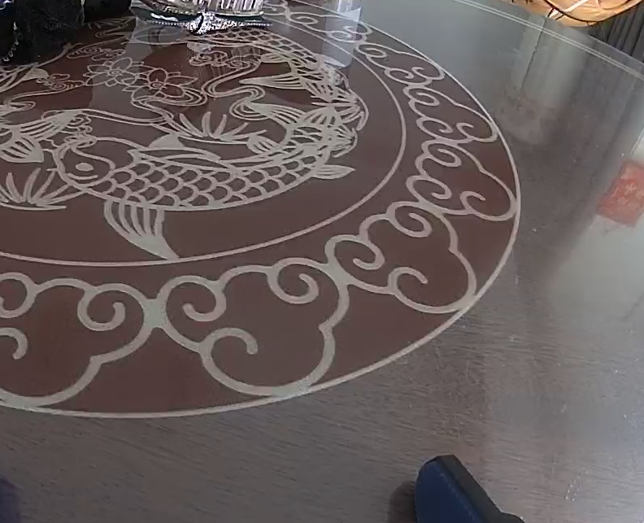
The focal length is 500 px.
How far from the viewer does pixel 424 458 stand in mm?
121

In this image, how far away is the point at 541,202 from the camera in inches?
8.28

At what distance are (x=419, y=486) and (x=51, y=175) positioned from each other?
161 millimetres

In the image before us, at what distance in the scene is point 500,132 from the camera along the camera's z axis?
247mm

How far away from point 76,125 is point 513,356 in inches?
7.42

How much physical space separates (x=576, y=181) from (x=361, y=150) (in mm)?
118

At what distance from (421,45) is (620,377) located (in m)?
0.239

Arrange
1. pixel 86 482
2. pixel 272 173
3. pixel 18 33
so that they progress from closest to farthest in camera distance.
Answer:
1. pixel 86 482
2. pixel 272 173
3. pixel 18 33

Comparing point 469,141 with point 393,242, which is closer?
point 393,242

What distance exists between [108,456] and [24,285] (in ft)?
0.204

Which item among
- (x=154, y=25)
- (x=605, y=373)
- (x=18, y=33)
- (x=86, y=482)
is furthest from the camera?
(x=154, y=25)

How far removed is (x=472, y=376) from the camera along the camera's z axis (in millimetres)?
141

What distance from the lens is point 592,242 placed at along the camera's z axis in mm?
201

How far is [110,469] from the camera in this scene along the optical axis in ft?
0.334

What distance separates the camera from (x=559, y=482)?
0.123 m

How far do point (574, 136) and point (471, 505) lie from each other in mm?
252

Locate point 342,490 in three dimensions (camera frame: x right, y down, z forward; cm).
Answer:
(0.7, 5.4, 11.1)

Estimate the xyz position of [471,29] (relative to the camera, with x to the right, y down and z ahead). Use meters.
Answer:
(0.128, -0.185, 0.362)

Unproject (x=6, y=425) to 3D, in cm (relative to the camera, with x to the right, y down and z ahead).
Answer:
(-7.7, 4.1, 10.2)

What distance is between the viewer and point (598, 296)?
0.179 meters

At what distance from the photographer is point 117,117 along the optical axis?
0.641 ft

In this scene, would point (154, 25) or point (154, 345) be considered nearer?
point (154, 345)

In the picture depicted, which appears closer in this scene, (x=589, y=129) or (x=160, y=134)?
(x=160, y=134)
